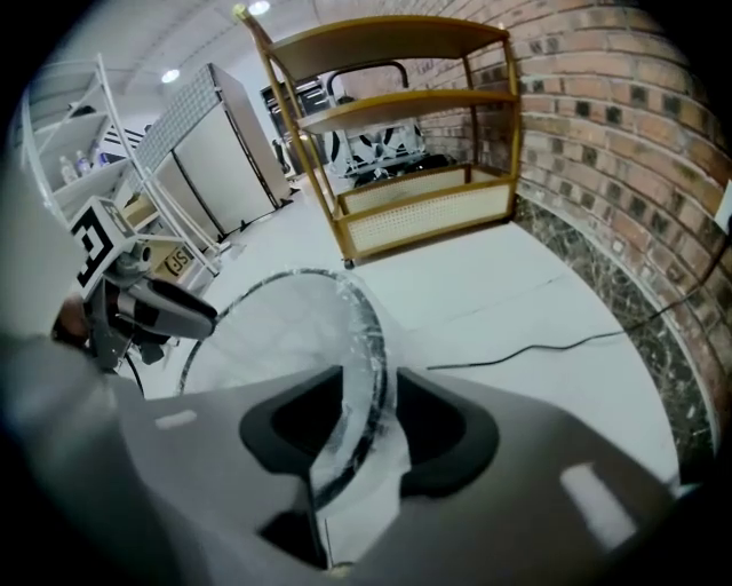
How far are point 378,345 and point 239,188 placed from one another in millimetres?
2159

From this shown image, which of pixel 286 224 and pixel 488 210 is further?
pixel 286 224

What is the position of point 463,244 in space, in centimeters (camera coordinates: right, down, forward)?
(32.4, -14.7, 53.7)

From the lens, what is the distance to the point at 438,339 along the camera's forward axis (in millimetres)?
354

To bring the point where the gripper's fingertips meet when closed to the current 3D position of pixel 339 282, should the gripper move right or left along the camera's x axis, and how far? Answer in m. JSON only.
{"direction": "left", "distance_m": 0.021}

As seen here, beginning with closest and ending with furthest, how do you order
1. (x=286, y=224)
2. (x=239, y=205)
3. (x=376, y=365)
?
(x=376, y=365)
(x=286, y=224)
(x=239, y=205)

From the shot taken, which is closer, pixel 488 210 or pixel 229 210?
pixel 488 210

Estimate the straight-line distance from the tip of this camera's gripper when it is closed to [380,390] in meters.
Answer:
0.023

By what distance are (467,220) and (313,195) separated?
1.631 metres

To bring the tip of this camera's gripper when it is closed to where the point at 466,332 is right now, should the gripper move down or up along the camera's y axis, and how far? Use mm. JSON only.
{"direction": "down", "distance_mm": 46}

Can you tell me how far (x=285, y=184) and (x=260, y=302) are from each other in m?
2.437

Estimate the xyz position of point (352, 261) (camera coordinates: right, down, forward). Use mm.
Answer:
(-55, -91, 600)

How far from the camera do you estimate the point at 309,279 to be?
0.191 meters

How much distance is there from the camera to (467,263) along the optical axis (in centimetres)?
47.6

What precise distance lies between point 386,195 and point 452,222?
0.321m

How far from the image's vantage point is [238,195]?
1.459 meters

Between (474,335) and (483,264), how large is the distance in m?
0.237

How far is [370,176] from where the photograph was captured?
96.8cm

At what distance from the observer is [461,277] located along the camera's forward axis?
0.448 meters

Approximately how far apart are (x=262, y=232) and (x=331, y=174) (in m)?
1.552

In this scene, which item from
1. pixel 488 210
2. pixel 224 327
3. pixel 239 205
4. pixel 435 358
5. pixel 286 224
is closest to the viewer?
pixel 224 327

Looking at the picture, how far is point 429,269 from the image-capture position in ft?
1.647

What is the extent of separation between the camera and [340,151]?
0.984m

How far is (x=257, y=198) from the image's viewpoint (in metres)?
1.531

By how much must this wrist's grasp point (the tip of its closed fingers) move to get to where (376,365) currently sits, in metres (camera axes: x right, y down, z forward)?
(0.013, -0.001, 0.003)

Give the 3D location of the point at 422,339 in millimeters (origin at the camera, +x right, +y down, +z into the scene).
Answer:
(120, 115, 366)
